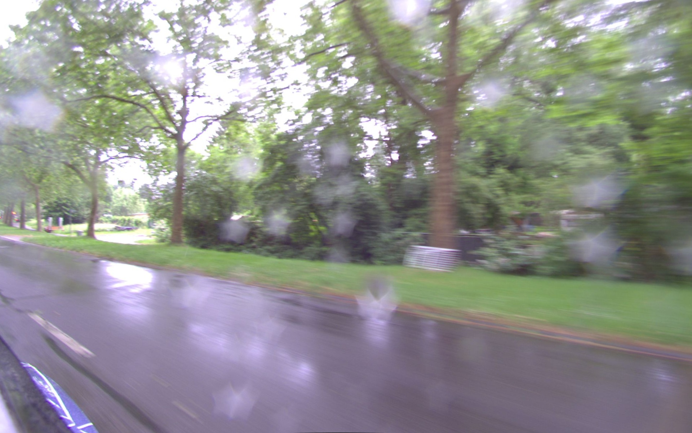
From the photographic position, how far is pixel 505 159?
31118 millimetres

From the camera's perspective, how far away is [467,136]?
29585 millimetres

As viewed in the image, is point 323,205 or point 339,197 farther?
point 323,205

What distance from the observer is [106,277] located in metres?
9.40

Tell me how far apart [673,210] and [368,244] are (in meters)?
10.8

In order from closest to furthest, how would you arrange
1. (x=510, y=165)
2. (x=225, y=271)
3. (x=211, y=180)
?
(x=225, y=271), (x=211, y=180), (x=510, y=165)

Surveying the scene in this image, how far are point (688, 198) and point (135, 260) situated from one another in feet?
59.0

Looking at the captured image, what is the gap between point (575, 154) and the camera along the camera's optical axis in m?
25.6

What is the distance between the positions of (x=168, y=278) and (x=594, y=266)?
43.0 feet

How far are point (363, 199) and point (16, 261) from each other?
14.3m

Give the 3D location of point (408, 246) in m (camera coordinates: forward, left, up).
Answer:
(16.95, -3.18, -1.45)

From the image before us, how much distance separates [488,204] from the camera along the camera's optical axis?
19.9m

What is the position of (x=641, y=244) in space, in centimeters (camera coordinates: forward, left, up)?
(1050, -878, -84)

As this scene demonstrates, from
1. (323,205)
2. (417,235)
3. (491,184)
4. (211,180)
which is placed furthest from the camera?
(211,180)

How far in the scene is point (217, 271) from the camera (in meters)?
9.30

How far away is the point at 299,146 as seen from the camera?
70.0 feet

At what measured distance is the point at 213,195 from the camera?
986 inches

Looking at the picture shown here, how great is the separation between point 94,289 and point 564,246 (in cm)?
1312

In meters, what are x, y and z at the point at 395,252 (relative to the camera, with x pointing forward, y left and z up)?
(17.34, -2.64, -1.74)

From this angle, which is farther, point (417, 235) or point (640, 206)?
point (417, 235)

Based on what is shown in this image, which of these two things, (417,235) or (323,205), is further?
(323,205)

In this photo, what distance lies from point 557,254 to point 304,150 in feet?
46.1

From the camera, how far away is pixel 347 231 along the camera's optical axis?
18.8 meters
